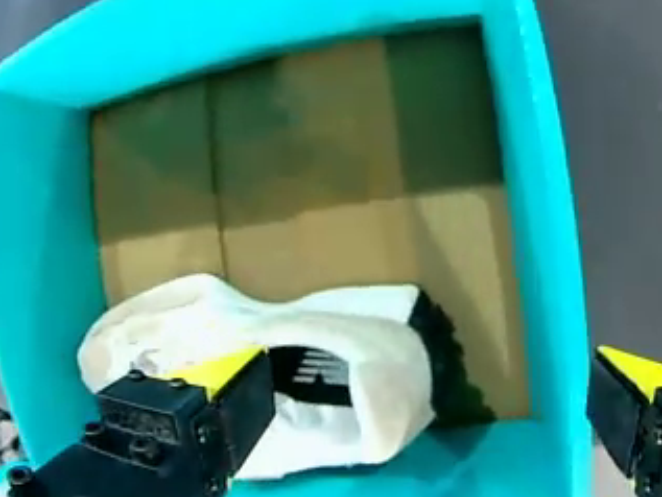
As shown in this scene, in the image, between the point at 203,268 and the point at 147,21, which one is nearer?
the point at 147,21

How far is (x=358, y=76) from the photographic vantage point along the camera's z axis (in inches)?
11.48

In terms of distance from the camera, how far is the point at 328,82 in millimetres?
298

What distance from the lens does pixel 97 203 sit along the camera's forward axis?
37.4 cm

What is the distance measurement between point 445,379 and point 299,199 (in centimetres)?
16.1

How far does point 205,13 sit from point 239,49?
0.059 metres

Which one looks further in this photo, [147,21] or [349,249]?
[349,249]

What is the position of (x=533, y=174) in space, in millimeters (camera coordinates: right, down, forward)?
(82, -30, 166)

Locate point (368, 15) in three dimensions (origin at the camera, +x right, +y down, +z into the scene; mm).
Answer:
(19, -146, 252)

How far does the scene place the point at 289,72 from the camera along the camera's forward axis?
12.09 inches

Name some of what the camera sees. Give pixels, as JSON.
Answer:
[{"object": "box wall", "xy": [529, 197]}]

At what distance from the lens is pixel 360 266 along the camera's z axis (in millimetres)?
299

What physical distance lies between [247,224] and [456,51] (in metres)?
0.194

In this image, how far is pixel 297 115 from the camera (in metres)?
0.307

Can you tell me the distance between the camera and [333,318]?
0.236 meters

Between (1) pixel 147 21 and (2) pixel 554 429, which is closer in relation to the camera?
(2) pixel 554 429

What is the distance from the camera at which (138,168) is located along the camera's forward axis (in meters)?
0.355

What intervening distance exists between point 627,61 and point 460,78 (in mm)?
124
